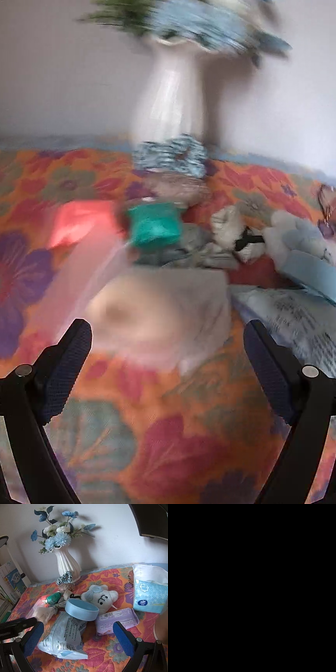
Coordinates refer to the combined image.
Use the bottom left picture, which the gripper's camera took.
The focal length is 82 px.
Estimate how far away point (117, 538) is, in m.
0.28
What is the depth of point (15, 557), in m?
0.39
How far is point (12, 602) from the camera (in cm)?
45.2
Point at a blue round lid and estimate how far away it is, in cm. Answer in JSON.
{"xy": [81, 610], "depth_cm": 13.3}
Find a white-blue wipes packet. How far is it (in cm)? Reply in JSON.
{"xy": [63, 634], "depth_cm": 11.2}
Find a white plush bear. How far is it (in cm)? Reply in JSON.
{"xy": [101, 597], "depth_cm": 18.0}
